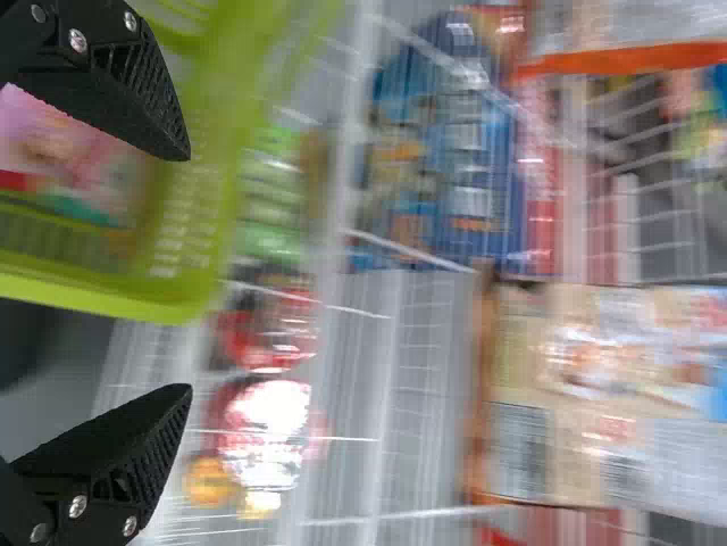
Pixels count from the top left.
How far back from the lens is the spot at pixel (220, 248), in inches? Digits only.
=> 12.6
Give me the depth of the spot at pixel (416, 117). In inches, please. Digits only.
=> 17.9
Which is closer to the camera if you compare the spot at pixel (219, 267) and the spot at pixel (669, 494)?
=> spot at pixel (669, 494)
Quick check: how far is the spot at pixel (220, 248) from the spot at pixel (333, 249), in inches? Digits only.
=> 4.1
